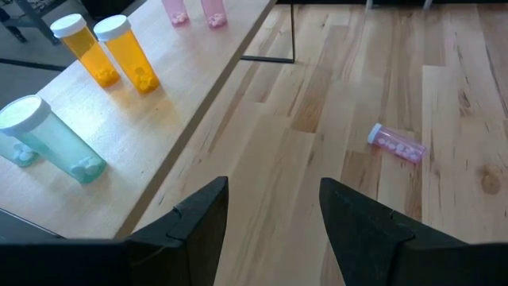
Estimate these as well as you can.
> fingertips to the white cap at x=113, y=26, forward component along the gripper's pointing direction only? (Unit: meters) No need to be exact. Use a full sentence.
The along-axis distance from the fingertips to the white cap at x=113, y=26 works out to 0.11 meters.
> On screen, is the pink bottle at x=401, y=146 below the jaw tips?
No.
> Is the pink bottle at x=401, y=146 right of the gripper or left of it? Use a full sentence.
From the hand's current position, the pink bottle at x=401, y=146 is to the right.
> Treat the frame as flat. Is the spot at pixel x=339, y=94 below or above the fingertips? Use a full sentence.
In the frame, the spot at pixel x=339, y=94 is above the fingertips.
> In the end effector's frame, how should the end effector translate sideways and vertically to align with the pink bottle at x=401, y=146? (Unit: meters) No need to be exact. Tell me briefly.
Move 0.17 meters right and 0.05 meters down.
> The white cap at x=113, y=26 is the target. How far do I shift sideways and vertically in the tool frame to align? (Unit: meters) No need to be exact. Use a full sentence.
It's 0.12 meters left and 0.07 meters up in the gripper's frame.
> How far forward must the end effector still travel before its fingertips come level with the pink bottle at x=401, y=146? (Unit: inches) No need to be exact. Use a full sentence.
The fingertips would come level with the pink bottle at x=401, y=146 after a forward move of 8 inches.
